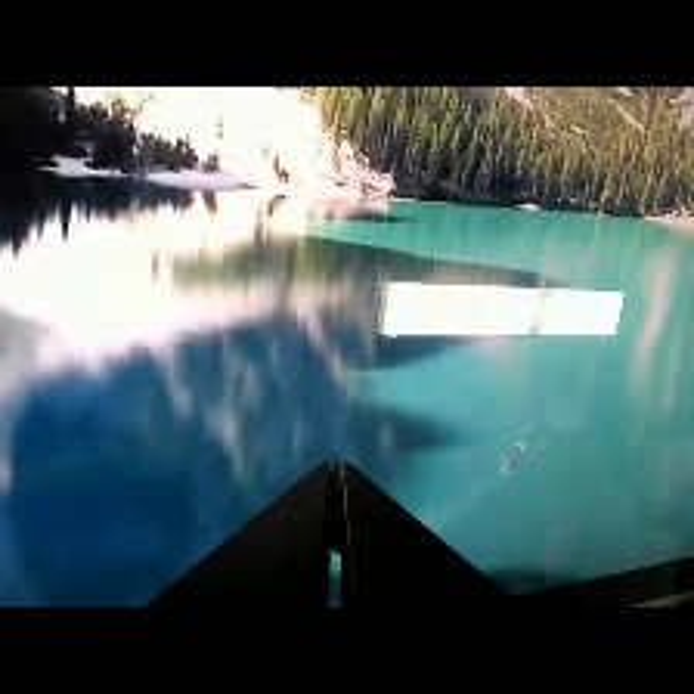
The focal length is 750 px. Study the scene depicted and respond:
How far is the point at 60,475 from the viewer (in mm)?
379

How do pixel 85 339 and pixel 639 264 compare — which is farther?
pixel 639 264

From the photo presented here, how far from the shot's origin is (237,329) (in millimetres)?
398

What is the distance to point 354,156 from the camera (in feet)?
1.32

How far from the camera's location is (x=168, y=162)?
361mm

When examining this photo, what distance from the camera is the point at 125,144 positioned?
1.150 ft

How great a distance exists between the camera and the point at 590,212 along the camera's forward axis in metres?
0.48

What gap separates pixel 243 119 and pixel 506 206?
0.568 ft

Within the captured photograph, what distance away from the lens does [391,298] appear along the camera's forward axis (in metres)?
0.43

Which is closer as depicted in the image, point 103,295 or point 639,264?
point 103,295

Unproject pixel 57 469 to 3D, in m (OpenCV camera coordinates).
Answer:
(-0.136, 0.056, 0.377)

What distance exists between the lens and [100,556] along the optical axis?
400mm

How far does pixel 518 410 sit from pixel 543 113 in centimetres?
18.9

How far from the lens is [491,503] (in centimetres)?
50.8

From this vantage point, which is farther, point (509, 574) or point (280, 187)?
point (509, 574)

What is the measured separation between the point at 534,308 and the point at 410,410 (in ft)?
0.35

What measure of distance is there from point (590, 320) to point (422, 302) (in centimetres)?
13.7

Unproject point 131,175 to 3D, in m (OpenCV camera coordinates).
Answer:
(-0.092, -0.088, 0.355)

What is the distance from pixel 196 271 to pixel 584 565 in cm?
37.9

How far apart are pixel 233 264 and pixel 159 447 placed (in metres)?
0.10

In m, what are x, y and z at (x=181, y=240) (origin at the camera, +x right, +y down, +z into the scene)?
(-0.072, -0.060, 0.374)
